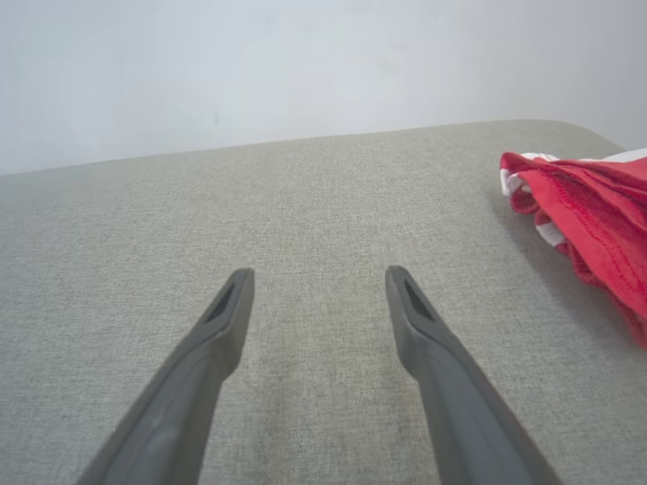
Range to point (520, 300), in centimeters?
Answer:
It's about 17.3 centimeters away.
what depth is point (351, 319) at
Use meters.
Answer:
The depth is 0.173 meters.
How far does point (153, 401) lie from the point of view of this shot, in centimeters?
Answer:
It's roughly 6.5 centimeters from the lens.
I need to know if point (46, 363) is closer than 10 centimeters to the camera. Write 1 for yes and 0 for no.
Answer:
0
